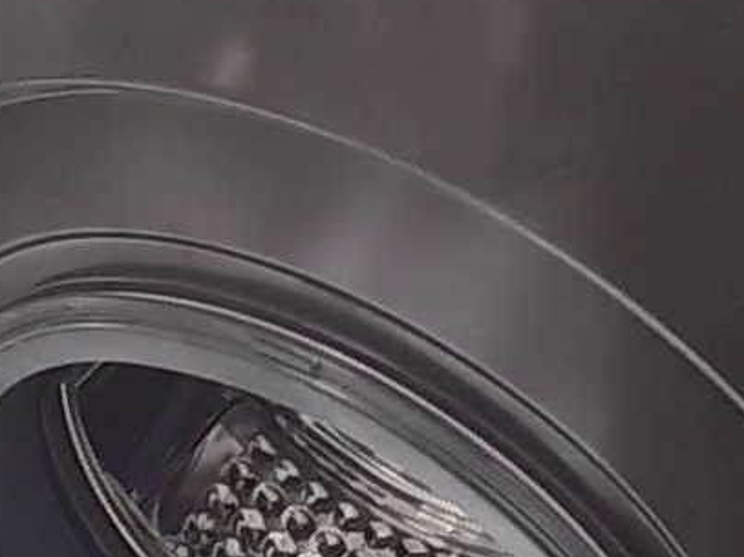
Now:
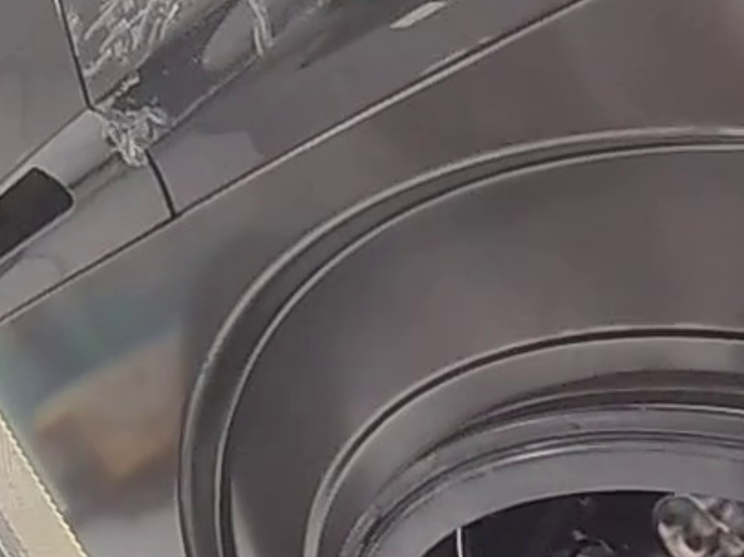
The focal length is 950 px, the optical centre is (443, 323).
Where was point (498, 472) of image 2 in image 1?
[34, 340]
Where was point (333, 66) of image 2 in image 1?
out of view
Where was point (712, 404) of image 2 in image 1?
[182, 298]
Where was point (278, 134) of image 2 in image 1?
out of view
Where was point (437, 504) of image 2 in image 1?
out of view
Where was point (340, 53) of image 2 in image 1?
out of view
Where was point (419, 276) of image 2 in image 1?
out of view
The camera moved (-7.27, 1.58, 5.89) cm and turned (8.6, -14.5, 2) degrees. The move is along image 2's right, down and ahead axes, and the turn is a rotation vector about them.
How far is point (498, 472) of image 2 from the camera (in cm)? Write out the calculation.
Match in image 1: (34, 340)
Lens distortion: too large to triangulate
Estimated depth ≈ 25.7 cm
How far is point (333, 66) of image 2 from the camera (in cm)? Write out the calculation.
Match in image 1: out of view, so can't triangulate
Estimated depth ≈ 21.5 cm
